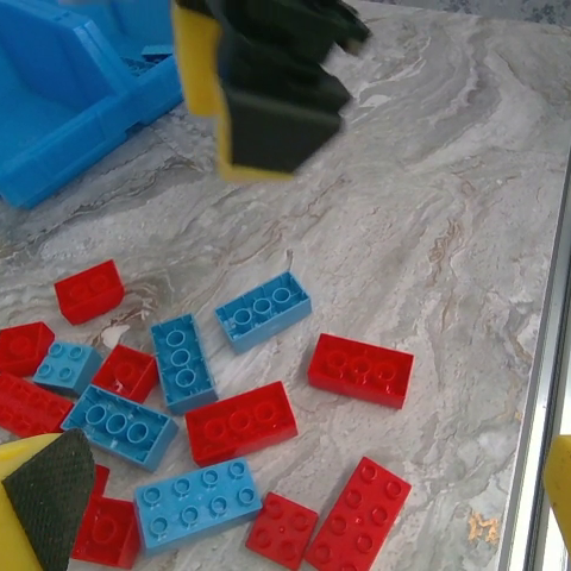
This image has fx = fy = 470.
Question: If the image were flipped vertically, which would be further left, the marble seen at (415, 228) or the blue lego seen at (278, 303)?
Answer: The blue lego.

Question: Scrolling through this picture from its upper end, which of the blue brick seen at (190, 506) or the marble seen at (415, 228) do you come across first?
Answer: The marble.

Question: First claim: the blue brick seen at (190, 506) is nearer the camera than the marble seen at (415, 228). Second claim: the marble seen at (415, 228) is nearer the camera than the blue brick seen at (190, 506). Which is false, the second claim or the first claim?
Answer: The second claim.

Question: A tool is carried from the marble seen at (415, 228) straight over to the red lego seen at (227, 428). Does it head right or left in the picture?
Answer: Left.

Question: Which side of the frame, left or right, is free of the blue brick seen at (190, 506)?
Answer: Right.

